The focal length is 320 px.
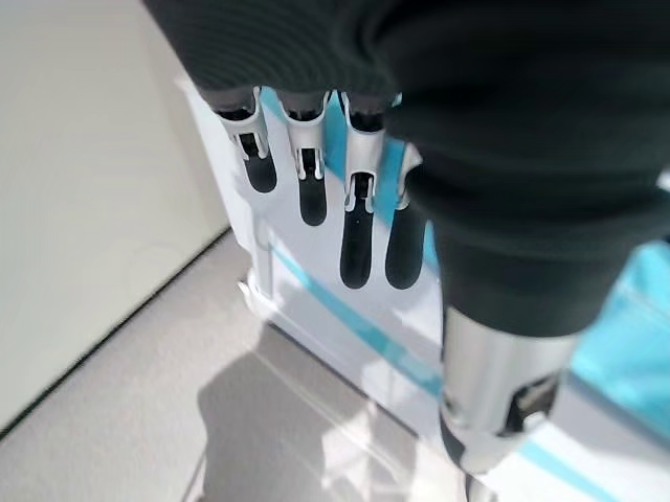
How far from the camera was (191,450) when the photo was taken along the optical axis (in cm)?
59.0

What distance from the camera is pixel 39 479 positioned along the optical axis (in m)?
0.531

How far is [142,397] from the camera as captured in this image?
60.4cm

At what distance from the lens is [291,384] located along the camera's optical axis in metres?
0.656

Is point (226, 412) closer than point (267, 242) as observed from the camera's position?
No

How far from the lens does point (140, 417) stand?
1.944 ft

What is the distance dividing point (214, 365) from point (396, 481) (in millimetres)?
423

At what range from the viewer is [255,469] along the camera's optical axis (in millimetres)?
596

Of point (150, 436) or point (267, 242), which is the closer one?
point (267, 242)

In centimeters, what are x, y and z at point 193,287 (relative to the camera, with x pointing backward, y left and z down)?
(-68.2, 28.6, 2.4)

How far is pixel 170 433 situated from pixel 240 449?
12.9 cm

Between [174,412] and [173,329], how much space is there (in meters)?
0.155

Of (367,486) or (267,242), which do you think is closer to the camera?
(267,242)

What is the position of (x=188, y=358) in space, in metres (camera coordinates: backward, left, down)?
(-0.641, 0.276, 0.163)

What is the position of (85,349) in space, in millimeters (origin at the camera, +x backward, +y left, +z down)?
(-615, 458, 140)

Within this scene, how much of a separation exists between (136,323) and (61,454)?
238 millimetres

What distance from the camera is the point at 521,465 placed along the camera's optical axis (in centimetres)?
39.4

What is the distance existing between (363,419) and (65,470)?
0.525 m

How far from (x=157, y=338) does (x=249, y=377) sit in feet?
0.645

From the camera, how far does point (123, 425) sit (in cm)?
58.3

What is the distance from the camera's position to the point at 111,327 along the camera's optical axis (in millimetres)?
640
